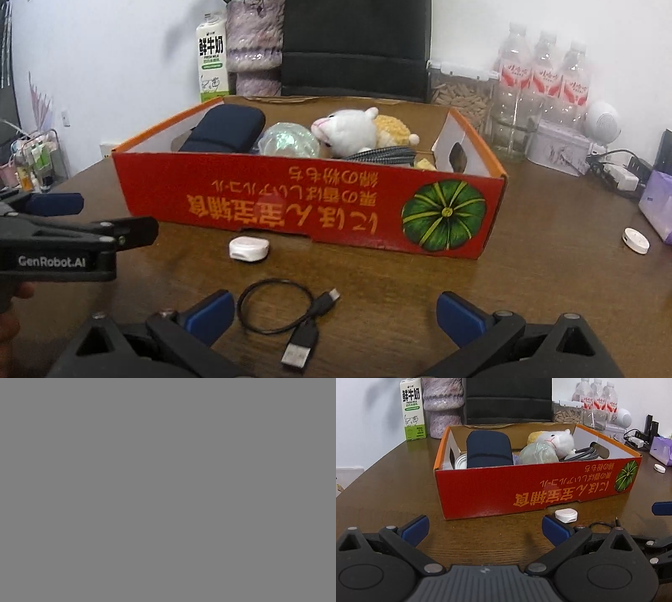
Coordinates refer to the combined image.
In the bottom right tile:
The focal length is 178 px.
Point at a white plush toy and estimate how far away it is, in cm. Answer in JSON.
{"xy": [561, 441], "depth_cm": 28.3}
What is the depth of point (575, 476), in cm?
20.3
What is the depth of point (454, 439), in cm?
38.1
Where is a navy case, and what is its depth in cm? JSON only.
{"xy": [488, 451], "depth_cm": 25.8}
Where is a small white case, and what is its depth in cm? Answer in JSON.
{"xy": [566, 515], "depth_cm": 19.2}
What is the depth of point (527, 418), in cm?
50.2
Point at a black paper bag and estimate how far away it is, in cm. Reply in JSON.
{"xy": [508, 380], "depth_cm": 46.0}
